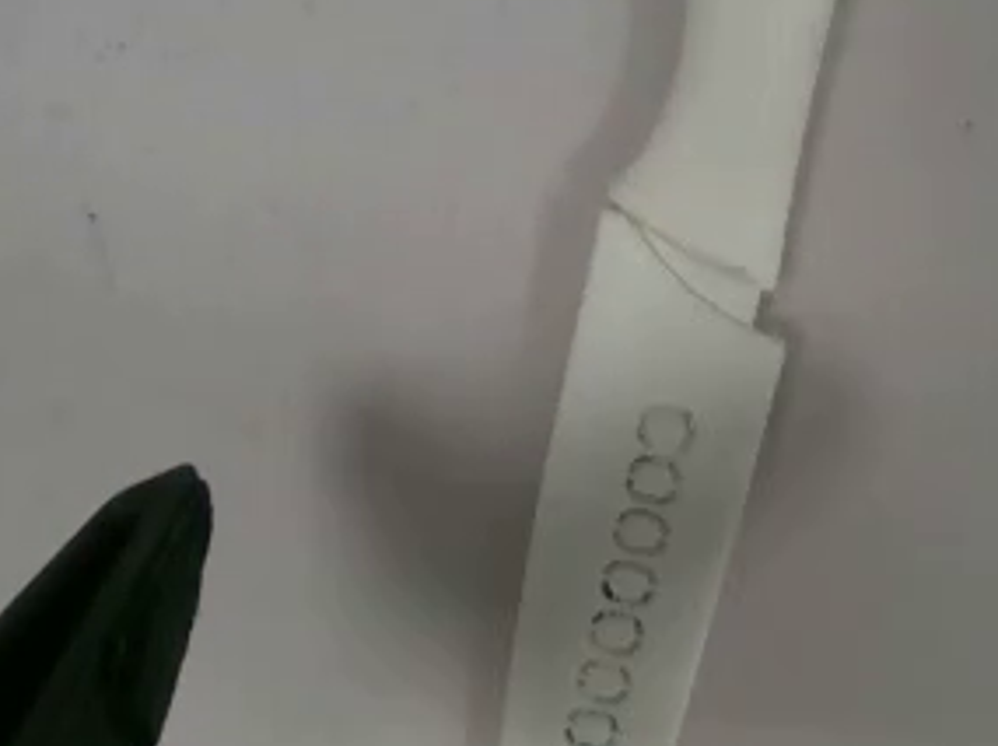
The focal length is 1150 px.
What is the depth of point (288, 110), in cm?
15.1
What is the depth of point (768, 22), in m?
0.143
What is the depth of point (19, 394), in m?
0.160
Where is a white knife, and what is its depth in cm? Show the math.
Pixel: (674, 358)
Edges: (553, 427), (752, 471)
Span in pixels = √((752 − 553)² + (471 − 427)²) = 204 px
Physical span ≈ 2.8 cm
Depth = focal length × physical span / span in pixels = 1150 × 2.8 / 204 = 15.8 cm
